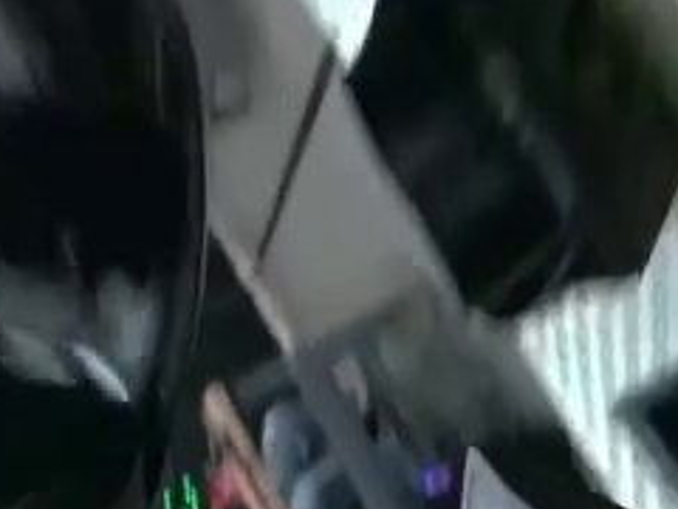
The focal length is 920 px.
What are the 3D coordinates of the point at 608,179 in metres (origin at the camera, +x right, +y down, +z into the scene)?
(0.055, -0.015, 0.199)

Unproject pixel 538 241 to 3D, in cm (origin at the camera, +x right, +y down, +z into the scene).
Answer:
(5.4, -0.3, 26.0)

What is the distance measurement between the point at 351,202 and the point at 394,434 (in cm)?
87.2

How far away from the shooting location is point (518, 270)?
0.862 feet

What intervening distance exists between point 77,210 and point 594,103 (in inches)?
5.03

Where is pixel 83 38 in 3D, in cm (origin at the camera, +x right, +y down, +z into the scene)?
(-3.4, -2.9, 12.1)

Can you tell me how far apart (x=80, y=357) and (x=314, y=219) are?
12.592ft

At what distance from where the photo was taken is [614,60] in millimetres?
217

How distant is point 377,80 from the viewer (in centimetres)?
27.1

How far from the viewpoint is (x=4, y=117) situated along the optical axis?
0.118 metres

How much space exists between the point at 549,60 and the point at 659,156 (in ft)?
0.108

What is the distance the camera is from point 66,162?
0.119 m

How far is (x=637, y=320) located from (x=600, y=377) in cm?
4.0

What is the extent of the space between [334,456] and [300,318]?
1.905 meters

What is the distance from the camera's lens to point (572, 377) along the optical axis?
12.99 inches

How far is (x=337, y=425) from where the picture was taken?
120.77 inches

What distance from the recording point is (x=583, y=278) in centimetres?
22.4

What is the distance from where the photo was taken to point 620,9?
8.76 inches
